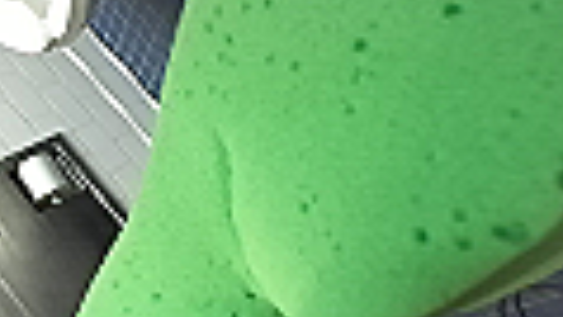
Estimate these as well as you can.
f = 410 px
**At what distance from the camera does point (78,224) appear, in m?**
Looks like 0.948 metres.

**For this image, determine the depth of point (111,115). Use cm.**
The camera is 111.1 centimetres from point (111,115).

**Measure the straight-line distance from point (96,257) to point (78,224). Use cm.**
I'd say 9.3 centimetres.

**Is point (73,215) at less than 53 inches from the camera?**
yes

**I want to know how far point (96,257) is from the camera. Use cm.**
Depth: 93.3 centimetres.

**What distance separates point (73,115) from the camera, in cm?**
The depth is 106.6 centimetres.

